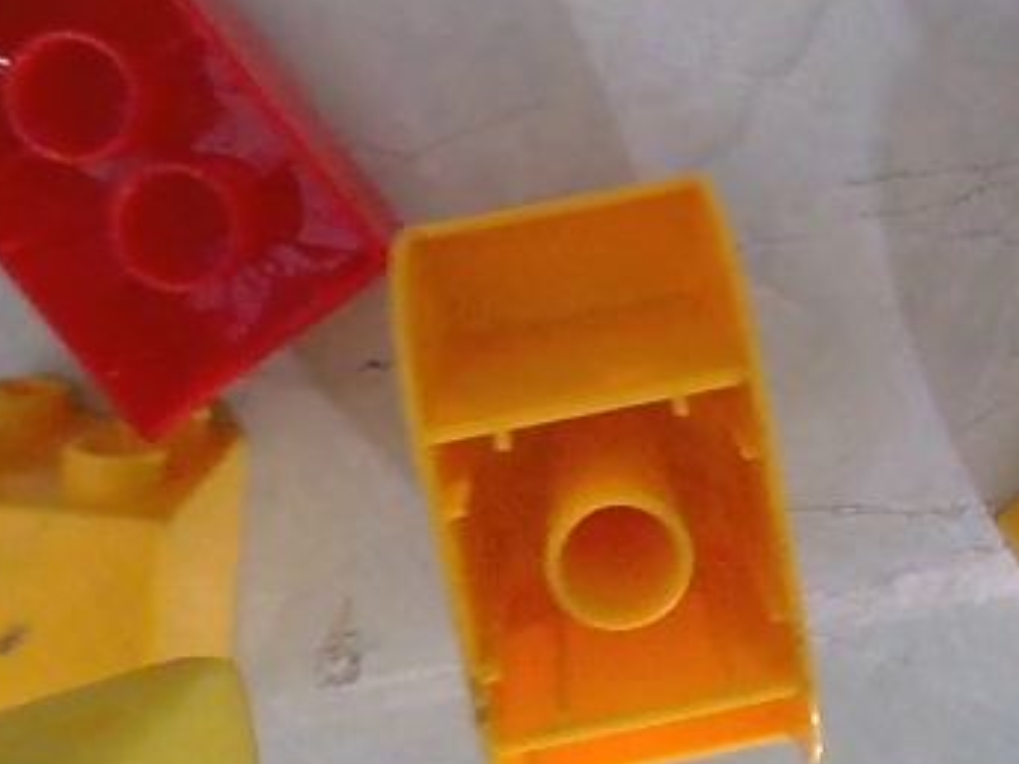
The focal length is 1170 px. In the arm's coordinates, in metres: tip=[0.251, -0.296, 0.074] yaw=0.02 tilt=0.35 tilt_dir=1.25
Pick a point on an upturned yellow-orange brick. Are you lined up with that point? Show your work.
Upturned yellow-orange brick: pixel (610, 489)
Spot straight below the gripper: (637, 643)
Offset right in the image ≈ -0.002 m
Offset up in the image ≈ 0.015 m
Image right, in the arm's axes = (cos(yaw), sin(yaw)) = (cos(0.02), sin(0.02)) = (1.000, 0.020)
Image up, in the arm's axes = (-sin(yaw), cos(yaw)) = (-0.020, 1.000)
Move = offset right × image right + offset up × image up = -0.002 × (1.000, 0.020) + 0.015 × (-0.020, 1.000) = (-0.002, 0.015) m
New position = tip + move = (0.251, -0.296) + (-0.002, 0.015) = (0.249, -0.281) m
Length of the move = √((-0.002)² + 0.015²) = 0.015 m
Lined up (within 0.02 m)? 0.015 < 0.02, so yes
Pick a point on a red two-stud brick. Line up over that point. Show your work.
Red two-stud brick: pixel (117, 159)
Spot straight below the gripper: (637, 643)
Offset right in the image ≈ -0.053 m
Offset up in the image ≈ 0.044 m
Image right, in the arm's axes = (cos(yaw), sin(yaw)) = (cos(0.02), sin(0.02)) = (1.000, 0.020)
Image up, in the arm's axes = (-sin(yaw), cos(yaw)) = (-0.020, 1.000)
Move = offset right × image right + offset up × image up = -0.053 × (1.000, 0.020) + 0.044 × (-0.020, 1.000) = (-0.054, 0.043) m
New position = tip + move = (0.251, -0.296) + (-0.054, 0.043) = (0.197, -0.253) m
Length of the move = √((-0.054)² + 0.043²) = 0.069 m
Lined up already (within 0.02 m)? 0.069 ≥ 0.02, so no
